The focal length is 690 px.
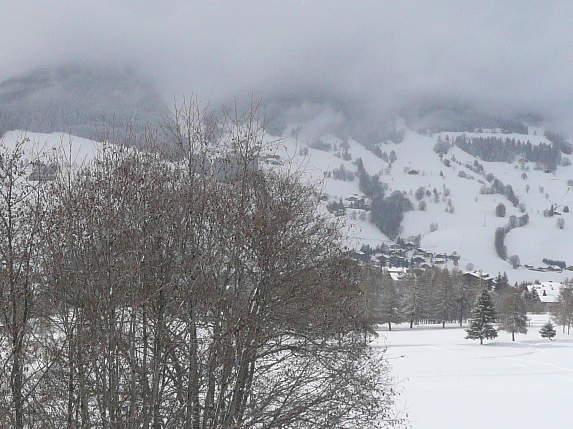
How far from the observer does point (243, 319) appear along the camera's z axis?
10.7 meters

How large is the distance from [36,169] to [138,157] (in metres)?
1.87

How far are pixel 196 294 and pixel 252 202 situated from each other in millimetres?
2452

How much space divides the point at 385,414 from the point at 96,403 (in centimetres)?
763

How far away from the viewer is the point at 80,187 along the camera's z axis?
34.9 ft

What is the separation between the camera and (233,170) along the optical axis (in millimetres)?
13406

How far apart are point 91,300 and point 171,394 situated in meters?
2.26

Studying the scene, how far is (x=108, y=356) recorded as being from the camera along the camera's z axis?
957 cm

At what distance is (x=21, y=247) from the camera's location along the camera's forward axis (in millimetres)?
10566

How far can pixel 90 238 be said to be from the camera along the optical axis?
10.0m

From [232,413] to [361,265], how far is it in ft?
21.2

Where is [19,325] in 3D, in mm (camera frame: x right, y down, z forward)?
(-4170, 1750, 10157)

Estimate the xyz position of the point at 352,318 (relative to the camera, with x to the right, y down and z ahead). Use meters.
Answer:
(1.30, 2.19, 14.78)

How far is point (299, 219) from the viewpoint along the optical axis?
1380cm

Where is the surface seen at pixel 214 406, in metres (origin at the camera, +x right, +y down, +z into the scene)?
(-1.14, 3.09, 10.89)

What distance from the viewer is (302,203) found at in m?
14.6

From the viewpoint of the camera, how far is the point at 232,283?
11.8 m

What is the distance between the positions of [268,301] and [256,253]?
3.46 feet
